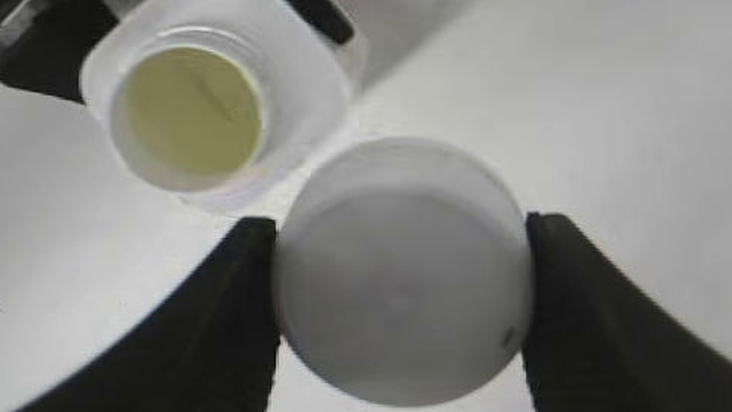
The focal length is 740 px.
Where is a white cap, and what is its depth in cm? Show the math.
Pixel: (405, 268)
Edges: (403, 138), (403, 406)
Apparent span = 406 − 138 = 268 px
Physical span ≈ 4.1 cm
Distance = focal length × physical span ÷ apparent span = 740 × 4.1 ÷ 268 = 11.3 cm
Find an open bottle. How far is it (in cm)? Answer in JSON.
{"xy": [203, 105], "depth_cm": 16.3}
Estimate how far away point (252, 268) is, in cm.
10.0
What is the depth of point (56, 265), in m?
0.306
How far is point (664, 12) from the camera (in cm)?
27.2
